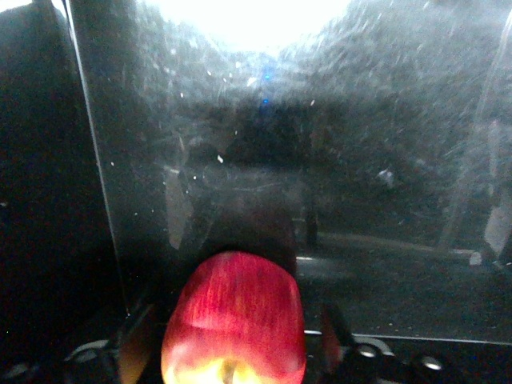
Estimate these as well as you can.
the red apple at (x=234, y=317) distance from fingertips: 1.1 in
